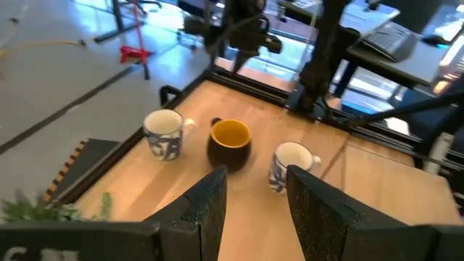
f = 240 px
Judging by depth from the camera, is the yellow-lined mug at column 221, row 153 farther or closer than the spiky green plant at column 22, row 210?
farther
To place the spiky green plant at column 22, row 210 at the yellow-lined mug at column 221, row 153, which direction across the image would it travel, left or right?
right
Vertically in the image, from the spiky green plant at column 22, row 210 to the yellow-lined mug at column 221, row 153: up or down?
up
